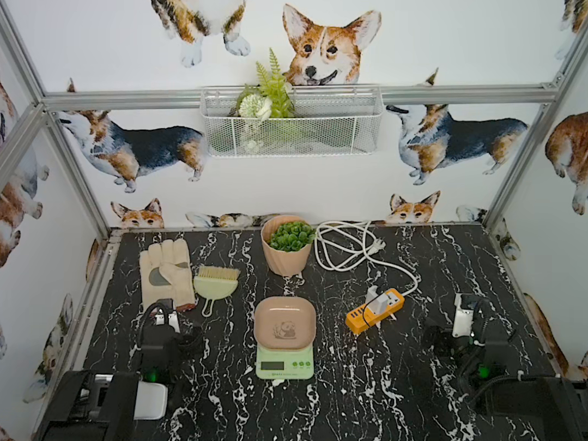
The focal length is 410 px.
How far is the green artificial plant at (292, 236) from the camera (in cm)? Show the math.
Real size ≈ 11.4 cm
Opposite edges: (272, 245), (312, 226)
Size in pixels = √((312 − 272)² + (245 − 226)²) = 44 px
Depth = focal length × real size ÷ size in pixels = 410 × 11.4 ÷ 44 = 106.2 cm
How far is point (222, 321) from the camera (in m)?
1.037
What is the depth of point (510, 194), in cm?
116.2
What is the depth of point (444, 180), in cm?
116.1
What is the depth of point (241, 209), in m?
1.240
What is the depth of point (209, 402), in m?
0.903
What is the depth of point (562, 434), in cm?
47.5
